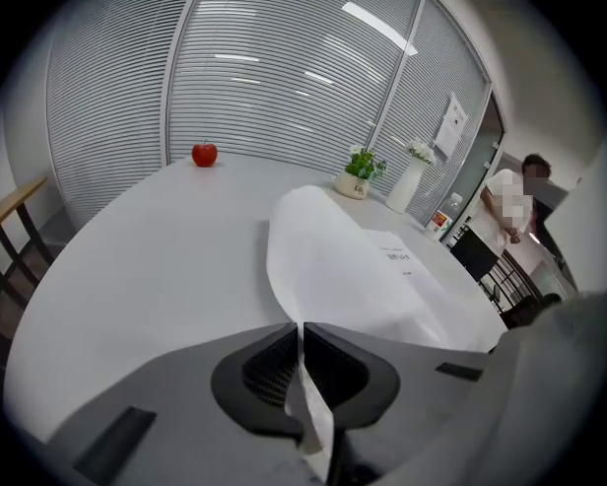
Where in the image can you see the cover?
[329,251]

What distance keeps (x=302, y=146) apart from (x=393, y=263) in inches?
30.42

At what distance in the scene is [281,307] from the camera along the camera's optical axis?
132mm

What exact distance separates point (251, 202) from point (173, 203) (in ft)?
0.475

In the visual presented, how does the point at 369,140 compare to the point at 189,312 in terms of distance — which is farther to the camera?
the point at 369,140

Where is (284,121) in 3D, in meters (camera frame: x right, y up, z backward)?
(-0.094, 0.611, -0.628)

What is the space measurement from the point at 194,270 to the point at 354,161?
0.519m

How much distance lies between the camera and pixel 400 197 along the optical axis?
0.560m

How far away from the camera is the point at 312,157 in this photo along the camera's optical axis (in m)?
0.785

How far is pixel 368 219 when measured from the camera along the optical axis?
0.382 meters

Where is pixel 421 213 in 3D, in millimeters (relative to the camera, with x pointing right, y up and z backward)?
(1226, 315, -1309)

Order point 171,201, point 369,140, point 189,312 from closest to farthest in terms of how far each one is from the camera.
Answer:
point 189,312 < point 171,201 < point 369,140

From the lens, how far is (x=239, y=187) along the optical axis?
321 millimetres

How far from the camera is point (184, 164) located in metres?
0.384

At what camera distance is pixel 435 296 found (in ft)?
0.626

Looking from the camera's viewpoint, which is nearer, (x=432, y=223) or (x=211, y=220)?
(x=211, y=220)

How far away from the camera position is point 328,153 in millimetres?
787

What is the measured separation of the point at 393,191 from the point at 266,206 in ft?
1.894
